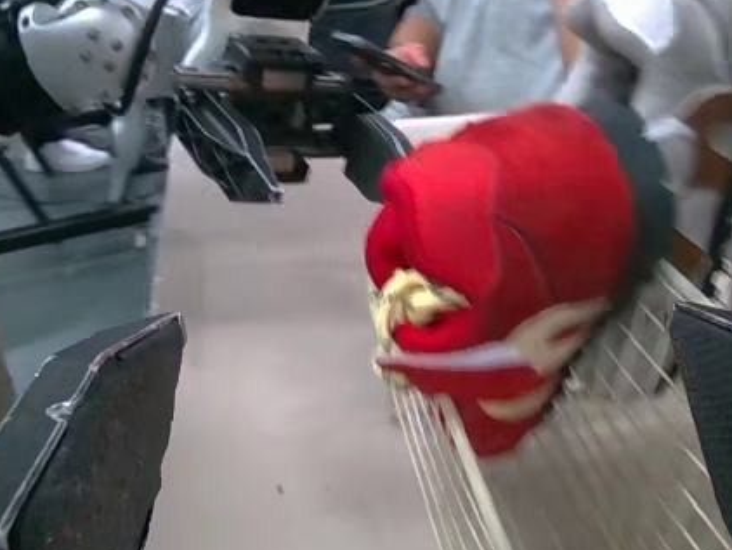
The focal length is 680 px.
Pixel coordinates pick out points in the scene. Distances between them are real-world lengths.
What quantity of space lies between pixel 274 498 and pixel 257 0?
21.2 cm

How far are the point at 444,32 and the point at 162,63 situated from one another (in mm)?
769

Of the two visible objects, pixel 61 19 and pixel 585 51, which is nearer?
pixel 585 51

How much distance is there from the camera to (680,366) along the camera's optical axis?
0.333 feet

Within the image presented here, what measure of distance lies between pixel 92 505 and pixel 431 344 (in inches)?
4.94

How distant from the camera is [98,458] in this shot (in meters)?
0.072

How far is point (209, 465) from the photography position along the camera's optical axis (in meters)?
0.308

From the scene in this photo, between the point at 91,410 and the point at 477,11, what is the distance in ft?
3.347

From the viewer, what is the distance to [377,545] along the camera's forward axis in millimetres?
272

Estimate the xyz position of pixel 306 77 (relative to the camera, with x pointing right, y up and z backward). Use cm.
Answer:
(-2.7, 8.5, -29.5)

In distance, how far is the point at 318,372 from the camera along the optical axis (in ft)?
1.182

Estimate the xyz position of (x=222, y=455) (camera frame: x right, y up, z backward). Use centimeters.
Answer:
(-6.6, -8.2, -31.4)

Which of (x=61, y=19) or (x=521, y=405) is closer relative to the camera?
(x=521, y=405)

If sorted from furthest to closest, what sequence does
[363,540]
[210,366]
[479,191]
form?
[210,366] → [363,540] → [479,191]

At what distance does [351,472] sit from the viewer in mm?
304

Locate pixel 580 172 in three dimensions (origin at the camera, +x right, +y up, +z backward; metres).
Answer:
(0.053, 0.025, -0.170)

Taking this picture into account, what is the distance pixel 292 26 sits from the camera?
0.307 metres

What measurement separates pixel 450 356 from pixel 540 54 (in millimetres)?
859

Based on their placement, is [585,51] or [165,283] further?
[165,283]

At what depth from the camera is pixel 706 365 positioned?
9.1 centimetres

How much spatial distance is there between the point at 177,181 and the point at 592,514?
418 millimetres

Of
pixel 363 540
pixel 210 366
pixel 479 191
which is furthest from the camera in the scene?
pixel 210 366

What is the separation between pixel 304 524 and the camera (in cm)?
28.1
